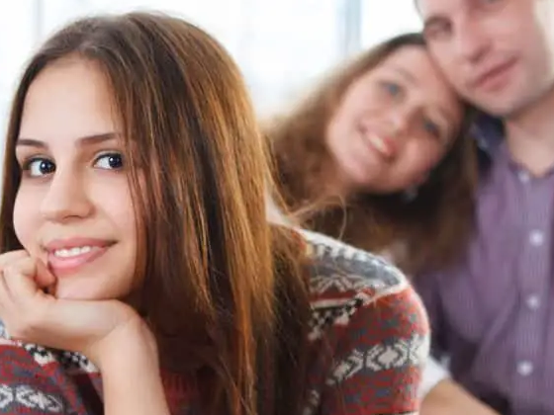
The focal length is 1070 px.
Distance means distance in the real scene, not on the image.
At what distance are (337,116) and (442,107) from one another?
0.44 feet

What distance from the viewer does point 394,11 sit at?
143cm

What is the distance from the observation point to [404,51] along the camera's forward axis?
1368 millimetres

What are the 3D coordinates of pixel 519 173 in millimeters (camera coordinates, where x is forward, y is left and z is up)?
(1351, -307, 43)

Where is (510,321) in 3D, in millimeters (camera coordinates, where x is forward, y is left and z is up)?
(1340, -295, -144)

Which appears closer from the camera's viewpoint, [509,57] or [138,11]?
[138,11]

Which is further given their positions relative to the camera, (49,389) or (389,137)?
(389,137)

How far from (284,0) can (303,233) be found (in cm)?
51

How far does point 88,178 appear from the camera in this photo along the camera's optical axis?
96 cm

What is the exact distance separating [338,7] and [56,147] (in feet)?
2.12

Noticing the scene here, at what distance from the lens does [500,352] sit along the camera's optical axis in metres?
1.34

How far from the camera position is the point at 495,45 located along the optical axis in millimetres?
1336

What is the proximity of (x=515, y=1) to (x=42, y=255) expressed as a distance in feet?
2.25

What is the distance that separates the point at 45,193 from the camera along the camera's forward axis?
99cm

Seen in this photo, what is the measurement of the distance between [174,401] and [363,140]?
45 cm

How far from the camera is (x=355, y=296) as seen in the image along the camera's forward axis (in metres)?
1.06

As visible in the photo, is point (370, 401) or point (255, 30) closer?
point (370, 401)

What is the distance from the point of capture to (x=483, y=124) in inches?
53.7

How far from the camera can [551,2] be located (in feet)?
4.43

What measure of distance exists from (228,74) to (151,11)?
110 mm

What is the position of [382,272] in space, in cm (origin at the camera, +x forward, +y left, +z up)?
(109, -11, -7)
